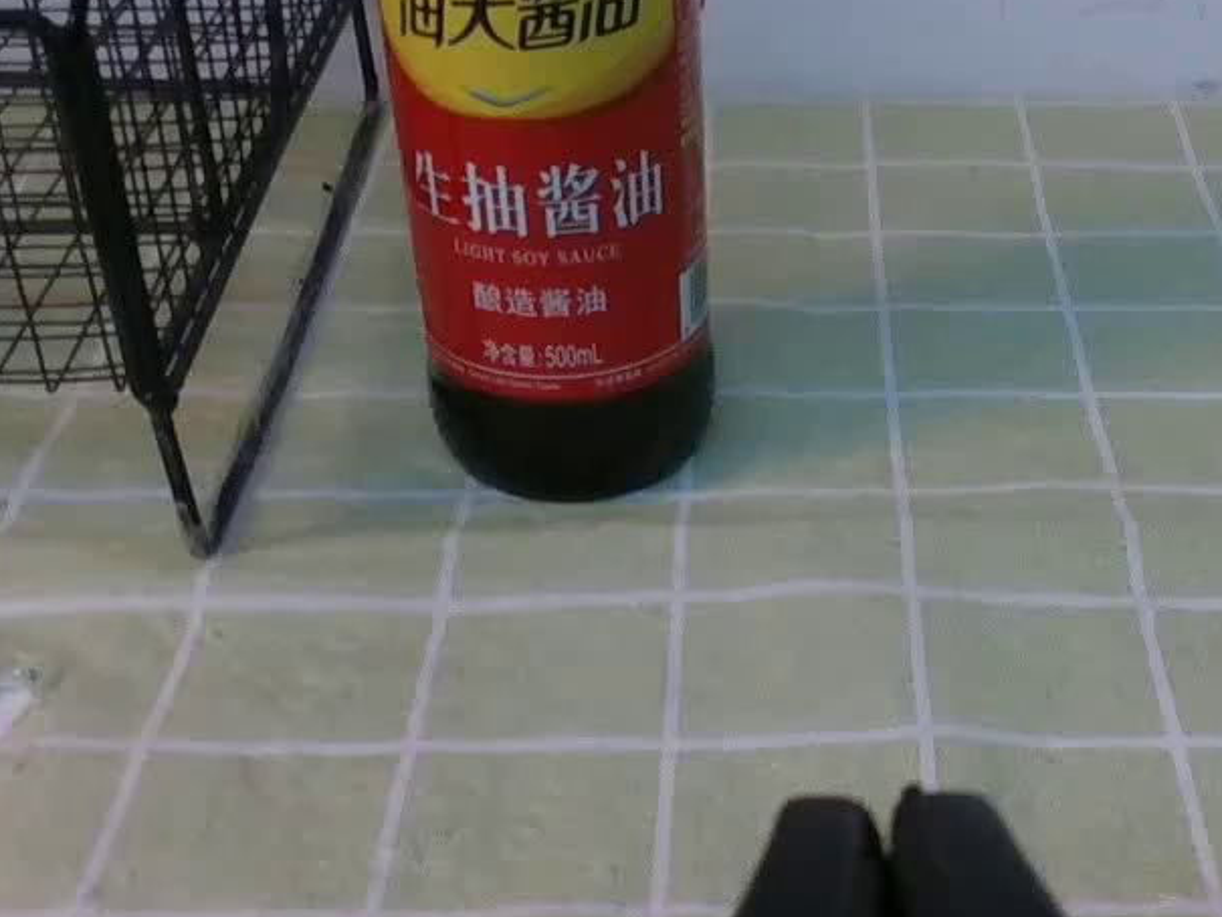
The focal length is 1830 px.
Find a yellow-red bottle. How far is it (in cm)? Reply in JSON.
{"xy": [554, 99], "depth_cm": 33.3}
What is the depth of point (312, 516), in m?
0.398
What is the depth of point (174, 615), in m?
0.371
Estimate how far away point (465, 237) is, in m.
0.357
